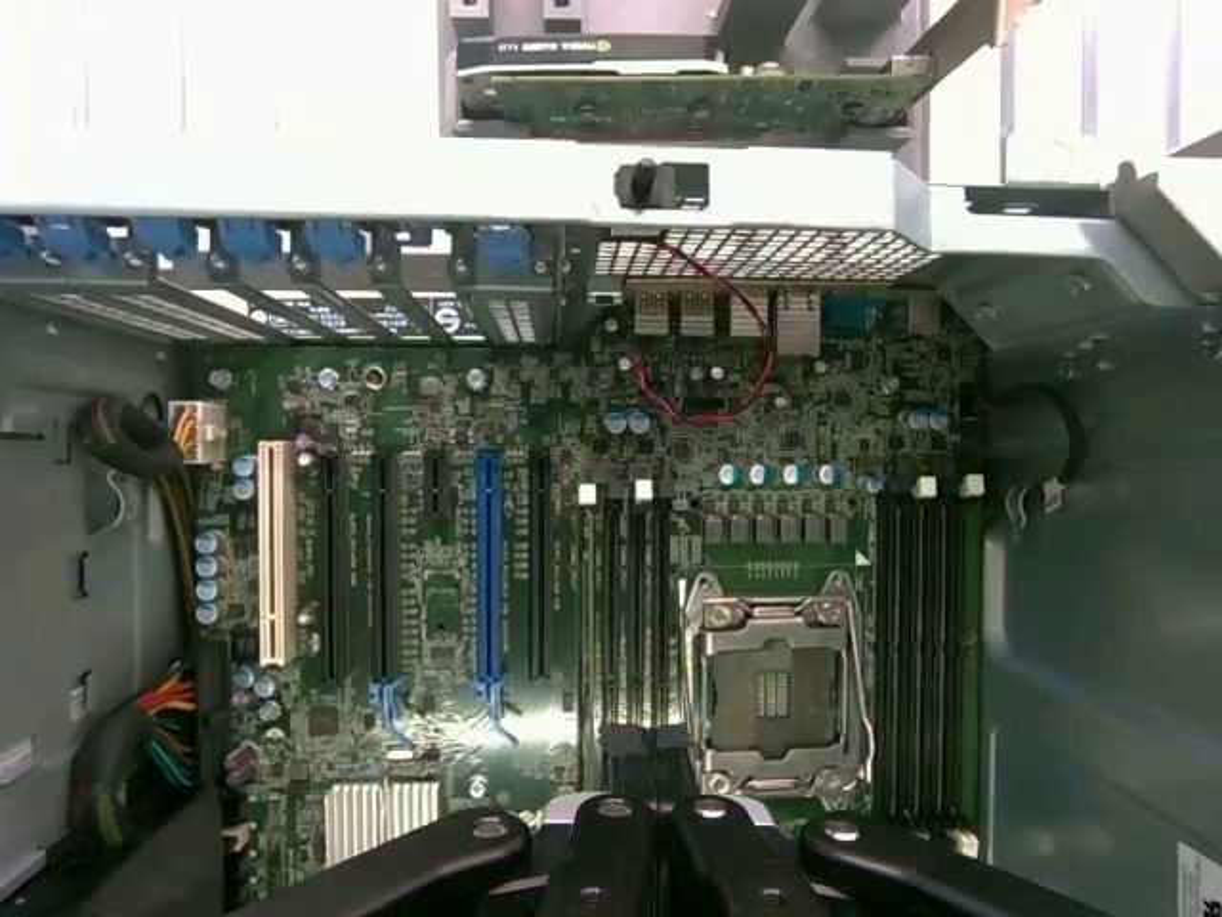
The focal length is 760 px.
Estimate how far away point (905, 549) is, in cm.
31.3
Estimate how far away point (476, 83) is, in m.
0.25
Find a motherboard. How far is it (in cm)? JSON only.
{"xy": [478, 564], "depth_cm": 30.0}
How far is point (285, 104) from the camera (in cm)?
30.8
